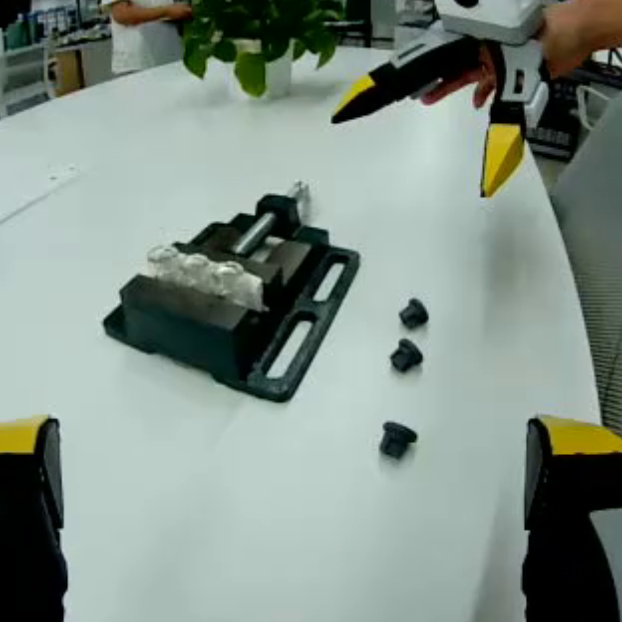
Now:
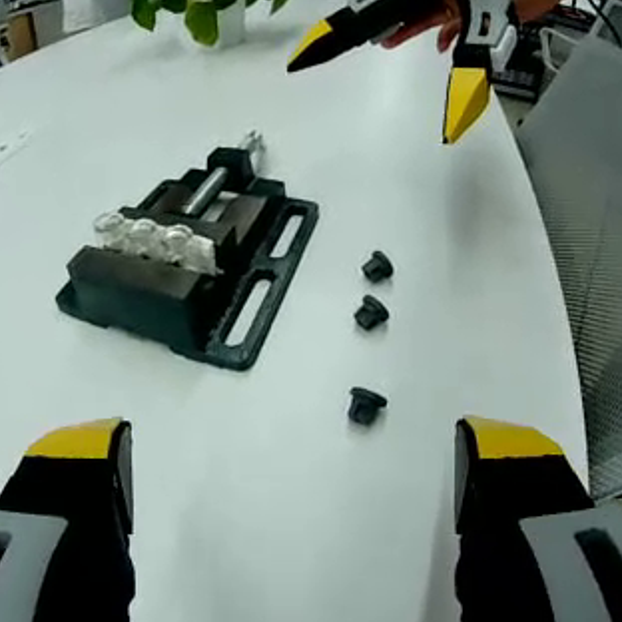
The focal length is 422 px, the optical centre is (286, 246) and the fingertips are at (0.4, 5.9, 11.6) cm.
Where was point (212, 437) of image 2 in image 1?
[249, 461]
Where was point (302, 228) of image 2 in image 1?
[343, 275]
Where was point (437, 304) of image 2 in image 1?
[470, 348]
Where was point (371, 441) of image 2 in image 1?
[401, 473]
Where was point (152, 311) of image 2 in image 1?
[198, 341]
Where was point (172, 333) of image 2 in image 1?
[216, 363]
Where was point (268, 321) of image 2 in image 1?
[308, 359]
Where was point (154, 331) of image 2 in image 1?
[198, 360]
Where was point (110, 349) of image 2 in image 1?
[154, 374]
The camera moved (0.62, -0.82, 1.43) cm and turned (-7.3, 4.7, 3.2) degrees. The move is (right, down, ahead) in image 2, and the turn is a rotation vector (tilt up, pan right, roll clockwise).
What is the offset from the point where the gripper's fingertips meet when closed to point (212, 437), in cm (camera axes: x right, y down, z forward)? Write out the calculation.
Match in image 1: (249, 461)
Lens distortion: too large to triangulate
Depth ≈ 18.6 cm
Right of the camera ≈ -3.6 cm
Down from the camera ≈ 9.2 cm
From the fingertips = (right, down, depth) − fingertips = (-3.6, 9.2, 18.6) − (0.4, 5.9, 11.6) = (-4.0, 3.3, 7.0) cm
Would the fingertips close on that exact spot? no
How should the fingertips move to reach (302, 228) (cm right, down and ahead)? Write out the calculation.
Match in image 1: (343, 275)
Lens distortion: small
Corrected for the turn = (343, 275) rotated by (7.3, -4.7, -3.2) degrees = (308, 219)
Parallax in y = 219 − 228 = -9 px, too small to triangulate
Depth ≈ 30.1 cm
Right of the camera = (x − centre x) × depth ÷ focal length = (302 − 286) × 30.1 ÷ 422 = 1.1 cm
Down from the camera = (y − centre y) × depth ÷ focal length = (228 − 246) × 30.1 ÷ 422 = -1.3 cm
From the fingertips = (right, down, depth) − fingertips = (1.1, -1.3, 30.1) − (0.4, 5.9, 11.6) = (0.7, -7.2, 18.5) cm
Would the fingertips close on that exact spot? no
